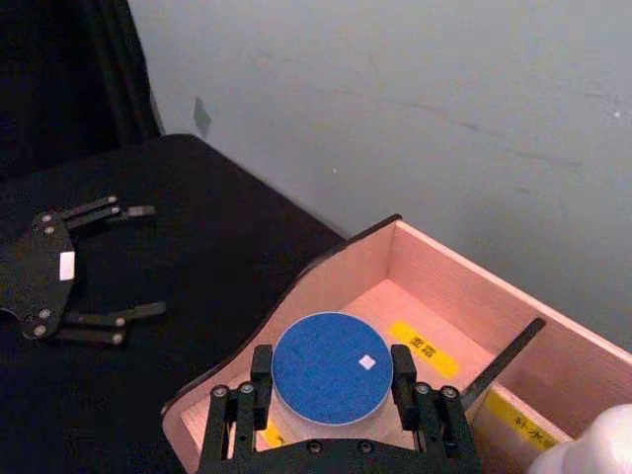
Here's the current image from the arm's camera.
Operator: Please report the distance between the lens and the spot at pixel x=490, y=370.
A) 26.6 cm B) 18.3 cm
Robot: B) 18.3 cm
Operator: Please report the distance between the lens and the spot at pixel x=381, y=324.
A) 6.1 cm B) 12.8 cm C) 26.7 cm D) 55.6 cm
Robot: C) 26.7 cm
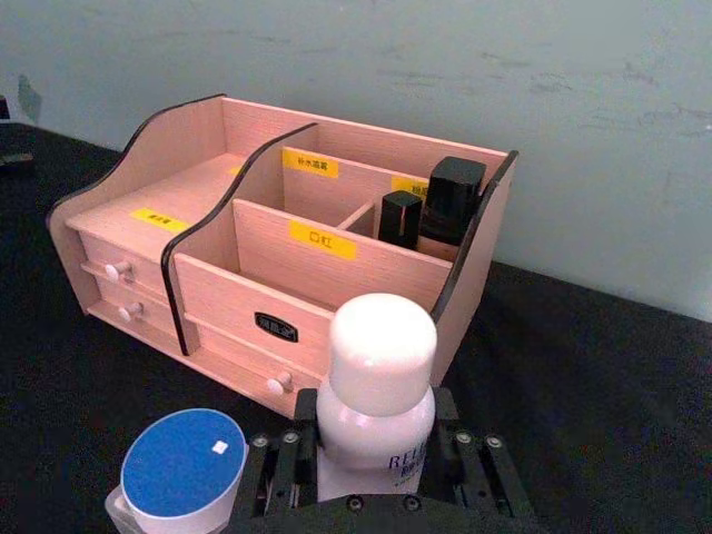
Operator: Please report the distance between the lens and the spot at pixel x=674, y=409.
A) 29.9 cm B) 17.2 cm C) 51.9 cm
Robot: A) 29.9 cm
Operator: Please report the distance between the lens and the spot at pixel x=72, y=372.
A) 17.2 cm B) 30.6 cm
Robot: B) 30.6 cm
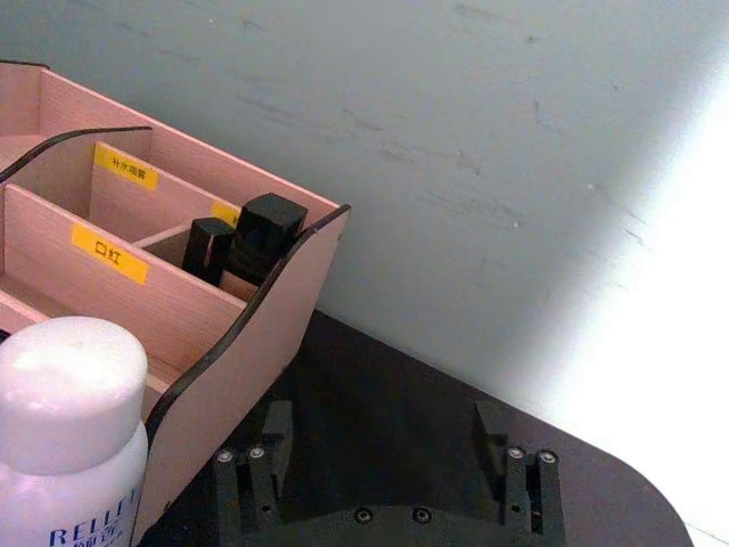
Operator: Please report the distance between the lens and the spot at pixel x=163, y=132.
A) 56.7 cm B) 20.0 cm C) 33.6 cm
Robot: C) 33.6 cm
Operator: Please report the distance between the lens and the spot at pixel x=558, y=278.
A) 38.9 cm B) 14.1 cm C) 23.4 cm D) 64.7 cm
Robot: A) 38.9 cm
